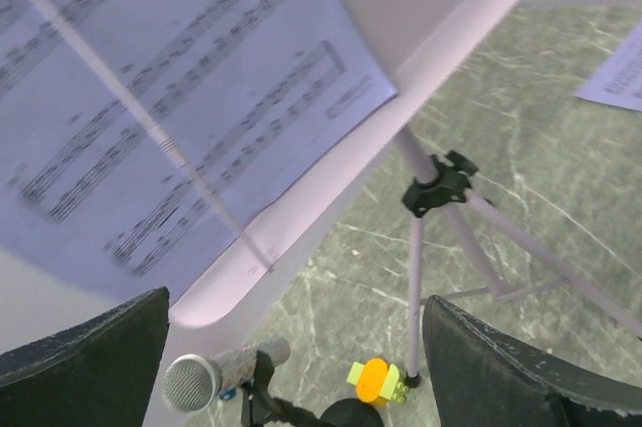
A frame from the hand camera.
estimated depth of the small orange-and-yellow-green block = 626 mm
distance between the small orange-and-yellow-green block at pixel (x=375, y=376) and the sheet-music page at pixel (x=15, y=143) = 536 mm
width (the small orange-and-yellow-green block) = 73 mm
